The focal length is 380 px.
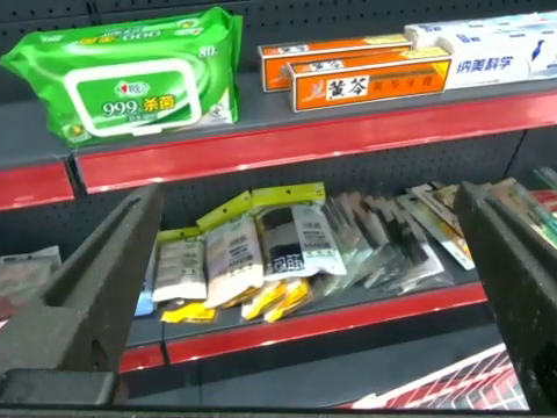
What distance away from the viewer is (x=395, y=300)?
0.669 meters

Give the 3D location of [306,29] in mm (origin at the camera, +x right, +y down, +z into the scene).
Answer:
(45, -285, 606)

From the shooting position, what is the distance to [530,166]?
940 mm

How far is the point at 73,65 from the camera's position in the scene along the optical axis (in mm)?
317

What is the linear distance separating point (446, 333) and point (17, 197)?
3.410 ft

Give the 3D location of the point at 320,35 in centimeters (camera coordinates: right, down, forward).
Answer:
(6.8, -27.7, 60.9)

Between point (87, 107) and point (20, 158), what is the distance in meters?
0.098

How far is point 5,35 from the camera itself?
551 millimetres

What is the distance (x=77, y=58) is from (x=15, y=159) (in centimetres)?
13.1

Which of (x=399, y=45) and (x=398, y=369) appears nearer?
(x=399, y=45)

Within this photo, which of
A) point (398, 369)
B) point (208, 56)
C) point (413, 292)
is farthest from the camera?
point (398, 369)

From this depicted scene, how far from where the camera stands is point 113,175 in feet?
1.227

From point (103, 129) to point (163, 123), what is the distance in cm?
5.5

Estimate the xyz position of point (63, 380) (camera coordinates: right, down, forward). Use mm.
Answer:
(-35, 28, 61)

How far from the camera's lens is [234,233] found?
0.725 m

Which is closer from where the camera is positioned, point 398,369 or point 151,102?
point 151,102

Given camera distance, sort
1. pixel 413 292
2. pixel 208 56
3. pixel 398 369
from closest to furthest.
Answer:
pixel 208 56 → pixel 413 292 → pixel 398 369

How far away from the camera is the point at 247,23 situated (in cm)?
58.8

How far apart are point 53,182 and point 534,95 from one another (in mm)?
519

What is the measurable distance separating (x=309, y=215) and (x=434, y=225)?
0.283 meters

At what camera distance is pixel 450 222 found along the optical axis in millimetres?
787

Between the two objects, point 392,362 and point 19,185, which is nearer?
point 19,185

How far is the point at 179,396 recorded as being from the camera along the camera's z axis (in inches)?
37.61
